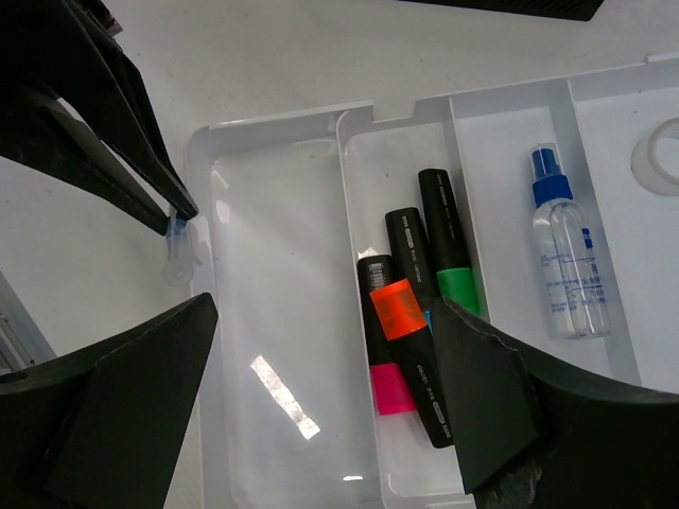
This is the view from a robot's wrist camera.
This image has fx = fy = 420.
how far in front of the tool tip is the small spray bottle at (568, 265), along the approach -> Approx. 3 inches
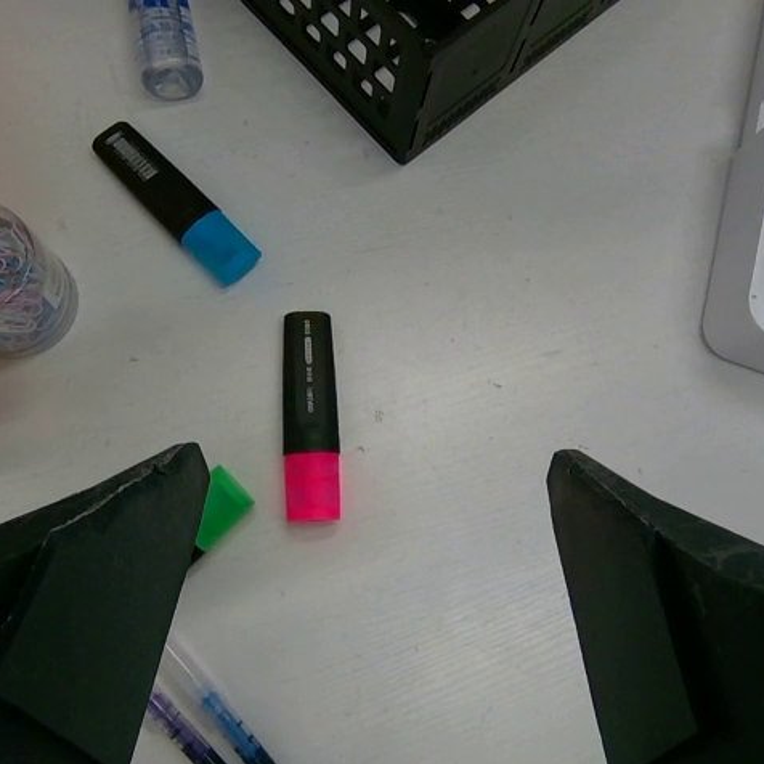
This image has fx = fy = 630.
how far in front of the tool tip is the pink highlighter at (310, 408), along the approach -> Approx. 4 inches
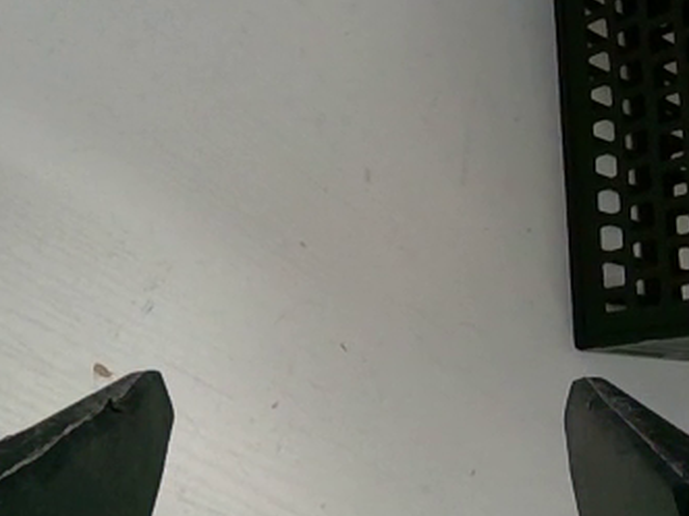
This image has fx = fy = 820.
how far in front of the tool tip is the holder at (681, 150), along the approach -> Approx. 11 inches
